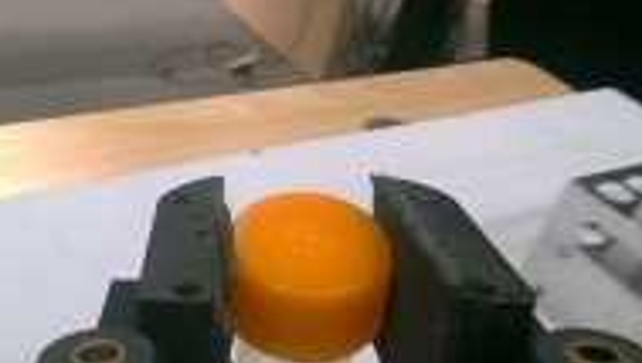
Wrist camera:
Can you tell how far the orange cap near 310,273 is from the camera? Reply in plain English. The camera sees the orange cap near 310,273 at a depth of 9.4 centimetres.
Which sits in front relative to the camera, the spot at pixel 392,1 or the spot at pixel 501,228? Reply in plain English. Of the spot at pixel 392,1 and the spot at pixel 501,228, the shallower in depth is the spot at pixel 501,228.
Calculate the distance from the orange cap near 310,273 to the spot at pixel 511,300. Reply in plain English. distance from the orange cap near 310,273 to the spot at pixel 511,300 is roughly 2.7 centimetres
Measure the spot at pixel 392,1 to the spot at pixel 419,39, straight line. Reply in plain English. The vector from the spot at pixel 392,1 to the spot at pixel 419,39 has a length of 41.9 centimetres.
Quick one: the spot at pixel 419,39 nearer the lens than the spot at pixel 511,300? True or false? False.
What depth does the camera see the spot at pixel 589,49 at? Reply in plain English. The z-distance from the camera to the spot at pixel 589,49 is 144.7 centimetres.
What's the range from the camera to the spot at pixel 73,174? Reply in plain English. The spot at pixel 73,174 appears at a camera distance of 44.7 centimetres.
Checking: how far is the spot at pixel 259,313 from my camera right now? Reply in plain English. The spot at pixel 259,313 has a depth from the camera of 9.4 centimetres.
